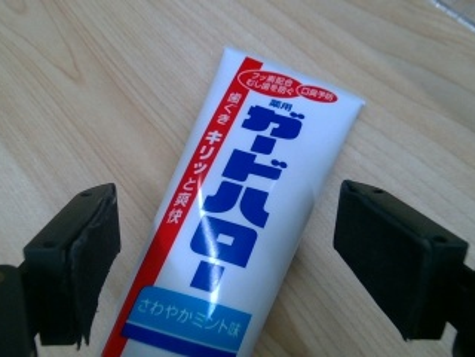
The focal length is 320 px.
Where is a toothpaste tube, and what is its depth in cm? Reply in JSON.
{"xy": [276, 116], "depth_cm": 11.7}
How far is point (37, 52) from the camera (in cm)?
14.6
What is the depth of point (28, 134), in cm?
13.6
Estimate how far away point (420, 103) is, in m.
0.134
